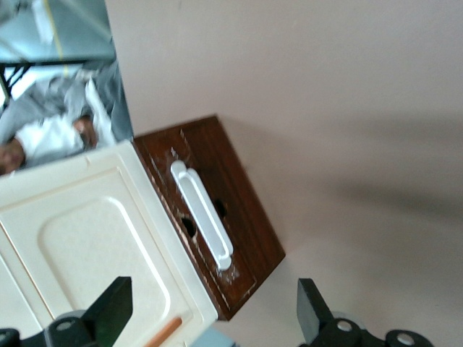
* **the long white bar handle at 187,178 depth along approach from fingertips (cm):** 32.5
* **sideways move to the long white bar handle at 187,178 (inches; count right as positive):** -2.6
